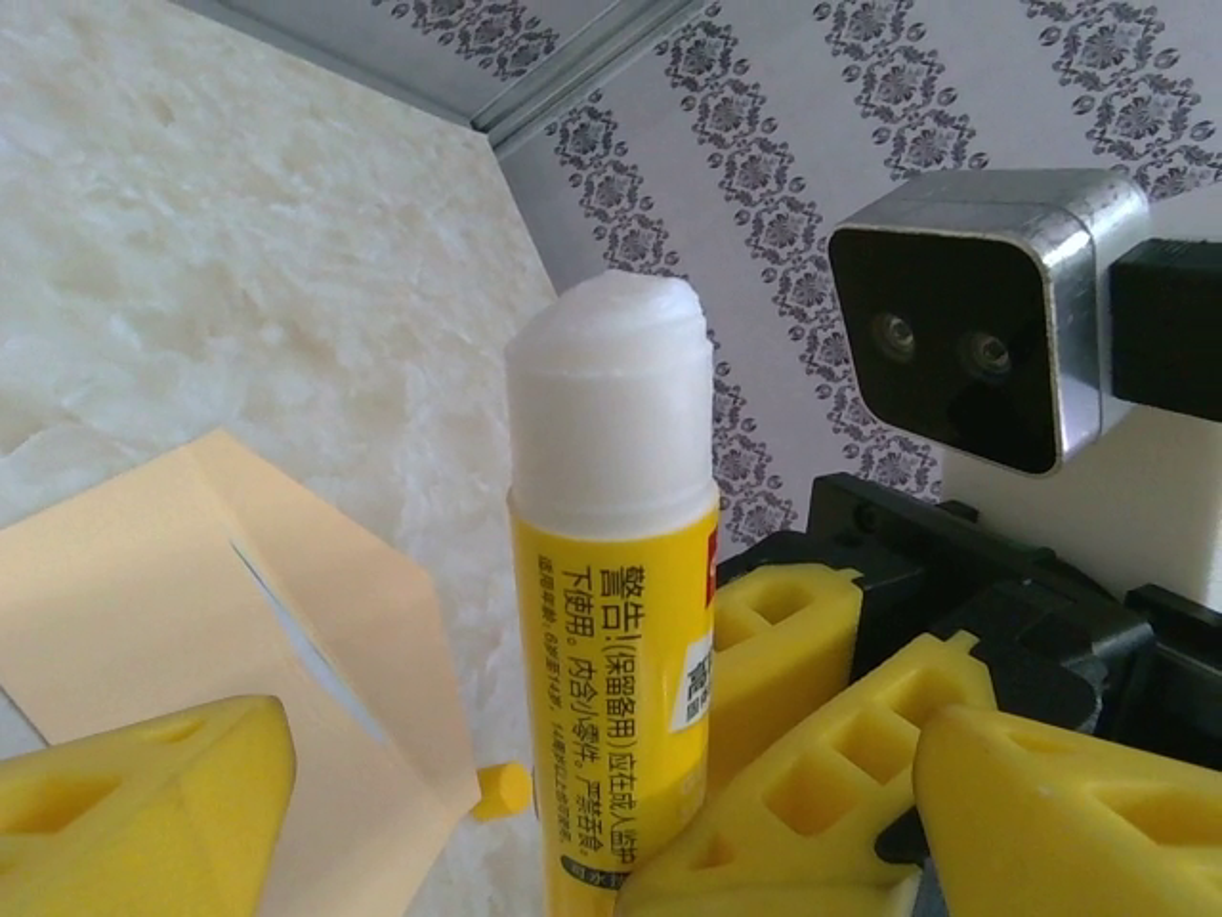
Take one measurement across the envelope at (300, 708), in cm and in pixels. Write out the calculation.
True size ≈ 22.6 cm
Edge pixels: (51, 508), (452, 830)
Apparent size = √((452 - 51)² + (830 - 508)²) = 514 px
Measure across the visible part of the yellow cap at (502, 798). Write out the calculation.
True size ≈ 2.5 cm
Edge pixels: (496, 766), (506, 817)
Apparent size = √((506 - 496)² + (817 - 766)²) = 52 px
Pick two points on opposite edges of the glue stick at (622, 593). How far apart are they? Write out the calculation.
True size ≈ 2.2 cm
Edge pixels: (520, 596), (711, 591)
Apparent size = √((711 - 520)² + (596 - 591)²) = 191 px
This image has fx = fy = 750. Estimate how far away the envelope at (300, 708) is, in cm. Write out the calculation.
Distance from the camera = focal length · true size / apparent size = 750 · 22.6 / 514 = 33.0 cm
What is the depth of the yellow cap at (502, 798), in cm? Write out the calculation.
Distance from the camera = focal length · true size / apparent size = 750 · 2.5 / 52 = 36.1 cm
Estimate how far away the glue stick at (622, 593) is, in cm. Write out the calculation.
Distance from the camera = focal length · true size / apparent size = 750 · 2.2 / 191 = 8.6 cm
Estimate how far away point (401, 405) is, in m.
0.46
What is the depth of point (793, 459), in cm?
71.0
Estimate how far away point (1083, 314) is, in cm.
10.3
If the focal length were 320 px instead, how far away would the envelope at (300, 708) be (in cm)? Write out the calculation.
Distance from the camera = focal length · true size / apparent size = 320 · 22.6 / 514 = 14.1 cm
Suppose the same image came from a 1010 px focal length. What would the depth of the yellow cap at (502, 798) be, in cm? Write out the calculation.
Distance from the camera = focal length · true size / apparent size = 1010 · 2.5 / 52 = 48.6 cm
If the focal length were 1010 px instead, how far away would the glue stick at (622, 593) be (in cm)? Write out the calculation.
Distance from the camera = focal length · true size / apparent size = 1010 · 2.2 / 191 = 11.6 cm
